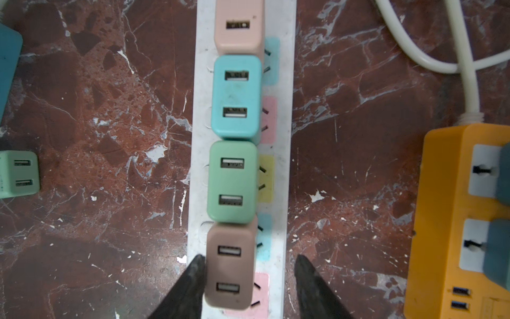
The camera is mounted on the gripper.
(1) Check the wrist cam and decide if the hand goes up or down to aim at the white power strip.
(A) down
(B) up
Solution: B
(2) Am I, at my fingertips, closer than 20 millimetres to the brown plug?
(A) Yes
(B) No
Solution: A
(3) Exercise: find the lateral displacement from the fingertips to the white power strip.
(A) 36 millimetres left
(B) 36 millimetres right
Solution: A
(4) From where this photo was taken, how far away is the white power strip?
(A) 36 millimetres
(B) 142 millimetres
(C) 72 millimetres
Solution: B
